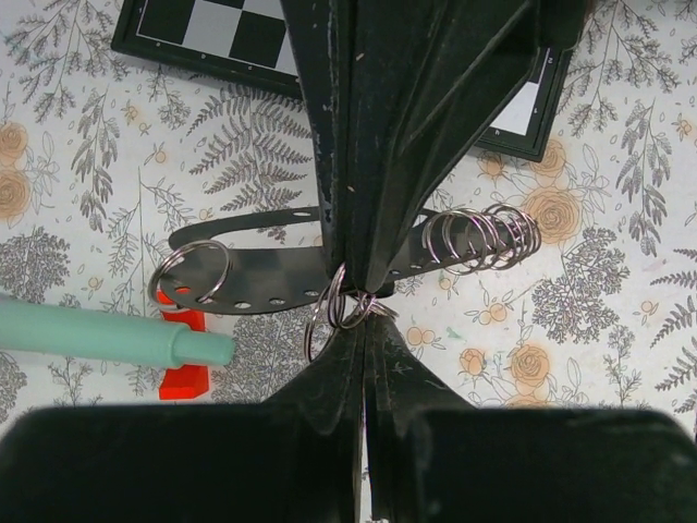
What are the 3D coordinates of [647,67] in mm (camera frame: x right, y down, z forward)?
(212, -138, 317)

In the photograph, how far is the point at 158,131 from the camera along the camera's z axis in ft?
1.194

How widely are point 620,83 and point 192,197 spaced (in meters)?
0.321

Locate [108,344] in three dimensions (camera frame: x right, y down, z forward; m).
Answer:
(-0.161, 0.056, 0.323)

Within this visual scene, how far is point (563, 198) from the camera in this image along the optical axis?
32.1 centimetres

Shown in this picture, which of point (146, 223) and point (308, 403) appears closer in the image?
point (308, 403)

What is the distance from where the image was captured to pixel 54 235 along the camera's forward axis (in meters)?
0.372

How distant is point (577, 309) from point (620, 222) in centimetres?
6.8

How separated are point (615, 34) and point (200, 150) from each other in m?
0.314

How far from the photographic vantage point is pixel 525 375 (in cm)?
31.8

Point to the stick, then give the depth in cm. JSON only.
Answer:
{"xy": [57, 330], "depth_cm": 32.9}

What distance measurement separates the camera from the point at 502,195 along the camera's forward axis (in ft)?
1.072

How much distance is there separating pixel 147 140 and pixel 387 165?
0.319 m

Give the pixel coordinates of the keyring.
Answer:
(231,263)

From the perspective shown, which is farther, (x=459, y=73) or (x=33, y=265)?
(x=33, y=265)

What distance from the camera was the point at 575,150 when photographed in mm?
321

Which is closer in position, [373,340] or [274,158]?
[373,340]

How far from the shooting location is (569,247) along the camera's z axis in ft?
1.045

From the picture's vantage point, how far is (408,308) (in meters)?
0.332
